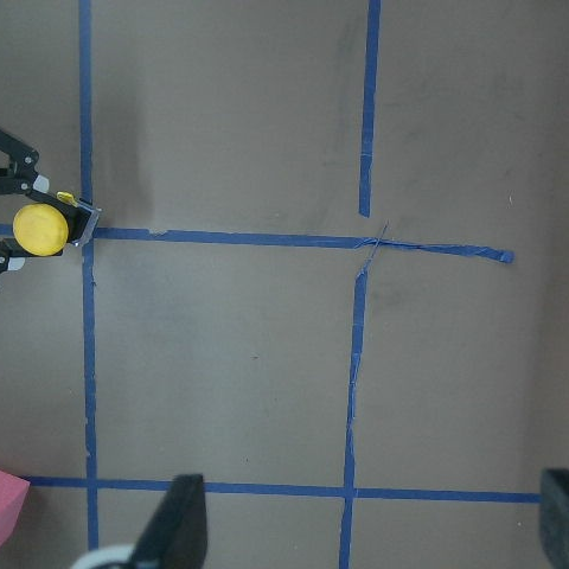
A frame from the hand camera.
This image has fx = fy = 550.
Q: Tell me the sideways distance I'd have to cover to line up with the yellow cap at (39, 225). In centimeters, please.
A: left 21.0 cm
Q: Along the gripper's pointing direction, would the yellow cap at (39, 225) lie beyond a 40 cm advance? Return a boolean.
A: false
Q: State the up/down offset of the yellow cap at (39, 225) from the gripper's pointing line in the gripper frame. In centimeters, please.
A: up 7.6 cm
